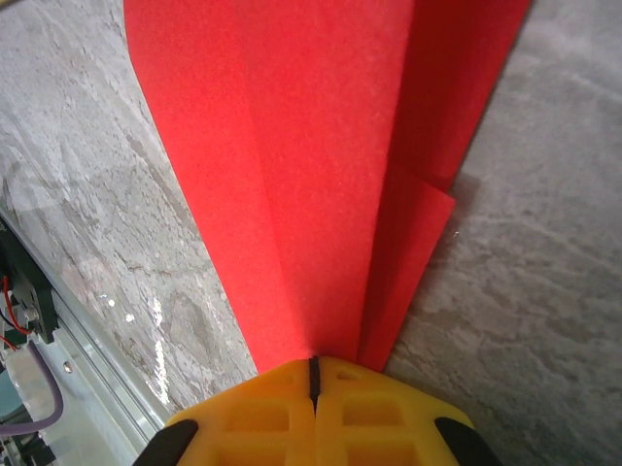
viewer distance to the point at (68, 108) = 151 millimetres
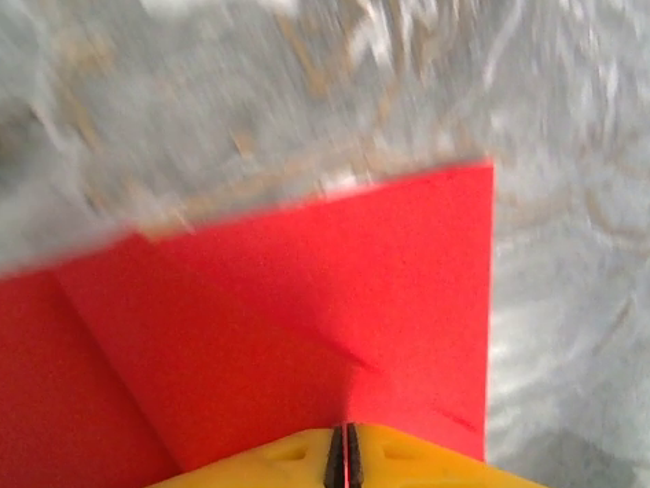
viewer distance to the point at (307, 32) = 75 millimetres
